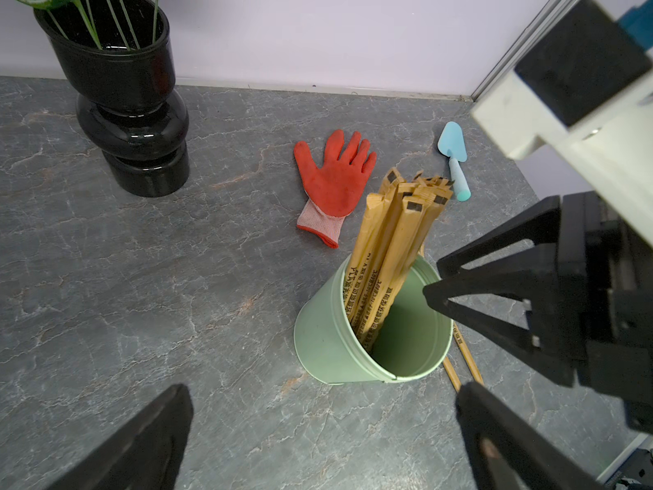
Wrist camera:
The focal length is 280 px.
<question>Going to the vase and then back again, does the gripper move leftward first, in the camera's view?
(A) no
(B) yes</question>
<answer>B</answer>
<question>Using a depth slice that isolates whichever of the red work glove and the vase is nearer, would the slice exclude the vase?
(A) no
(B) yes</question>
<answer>A</answer>
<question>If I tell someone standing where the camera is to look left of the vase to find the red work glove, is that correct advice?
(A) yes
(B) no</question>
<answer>B</answer>
